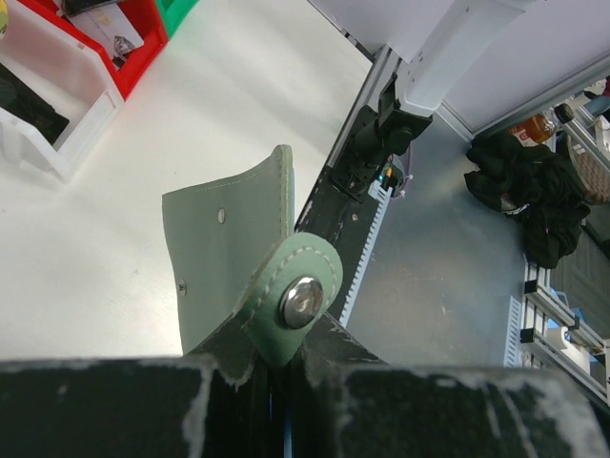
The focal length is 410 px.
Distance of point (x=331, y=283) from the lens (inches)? 3.7
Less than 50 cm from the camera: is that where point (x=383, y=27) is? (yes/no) No
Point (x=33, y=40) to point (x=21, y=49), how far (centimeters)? 2.8
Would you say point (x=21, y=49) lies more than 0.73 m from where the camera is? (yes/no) No
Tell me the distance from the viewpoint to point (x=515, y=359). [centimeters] 77.1
